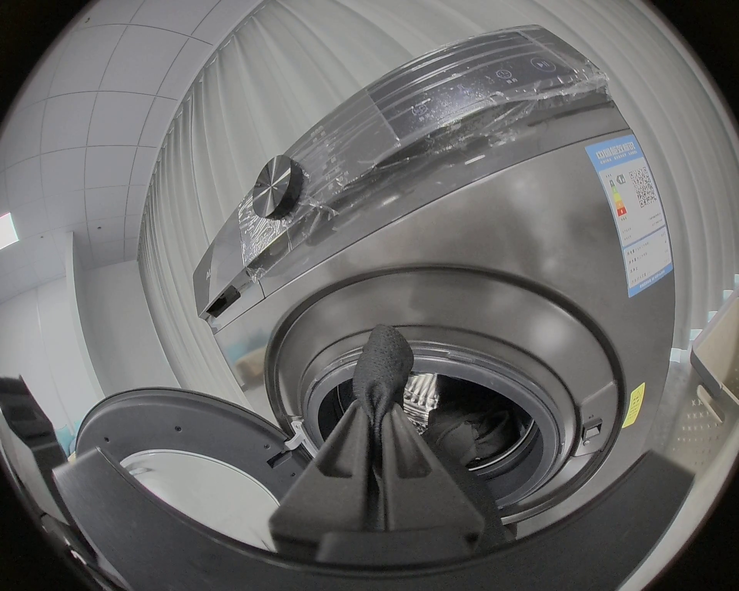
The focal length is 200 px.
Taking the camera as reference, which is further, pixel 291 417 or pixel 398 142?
pixel 291 417

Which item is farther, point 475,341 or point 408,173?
point 475,341

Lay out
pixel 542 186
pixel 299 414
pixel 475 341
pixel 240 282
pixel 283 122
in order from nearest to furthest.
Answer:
pixel 542 186
pixel 475 341
pixel 240 282
pixel 299 414
pixel 283 122

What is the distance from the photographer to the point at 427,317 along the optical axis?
0.498 feet

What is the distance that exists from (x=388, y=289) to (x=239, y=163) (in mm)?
1003

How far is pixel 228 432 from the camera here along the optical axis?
20.3 centimetres

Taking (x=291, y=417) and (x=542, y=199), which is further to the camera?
(x=291, y=417)

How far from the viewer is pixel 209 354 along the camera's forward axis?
1.256m

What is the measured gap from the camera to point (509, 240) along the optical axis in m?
0.108

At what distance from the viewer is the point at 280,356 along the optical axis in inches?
9.32

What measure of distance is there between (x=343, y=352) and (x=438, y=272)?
0.120 m

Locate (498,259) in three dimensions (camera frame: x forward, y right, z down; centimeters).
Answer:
(11.4, 8.2, -2.3)

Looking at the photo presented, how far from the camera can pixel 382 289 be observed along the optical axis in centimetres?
15.9

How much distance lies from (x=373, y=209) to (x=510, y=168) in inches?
3.75

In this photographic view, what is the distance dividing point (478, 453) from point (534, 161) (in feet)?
1.318

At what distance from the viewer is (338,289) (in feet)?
0.563

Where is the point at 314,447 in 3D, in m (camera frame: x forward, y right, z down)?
(0.271, -0.091, 0.250)

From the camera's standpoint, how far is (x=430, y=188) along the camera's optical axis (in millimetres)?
118

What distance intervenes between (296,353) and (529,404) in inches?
9.58

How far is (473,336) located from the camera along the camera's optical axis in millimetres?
142

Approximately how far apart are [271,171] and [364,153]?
89 millimetres

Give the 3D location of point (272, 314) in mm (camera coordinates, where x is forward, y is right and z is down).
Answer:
(207, -107, 22)

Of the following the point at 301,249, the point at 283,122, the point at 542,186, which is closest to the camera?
the point at 542,186
